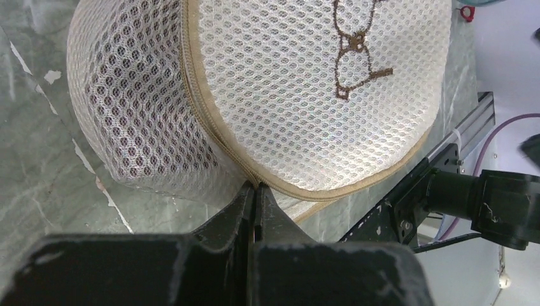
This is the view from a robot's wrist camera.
From where this photo was taken, how far away is point [274, 106]?
Answer:
12.6 cm.
How much farther from the viewer is point [486, 233] than point [19, 196]?
Answer:
18.2 cm.
Which is the far one, point [233, 114] or point [190, 281]?
Answer:
Point [233, 114].
I'm trying to figure out if point [93, 84] or point [472, 84] is closer to the camera. Which?
Answer:
Point [93, 84].
Now find how far point [93, 84] is from point [472, 84].
Answer:
59.3 cm.
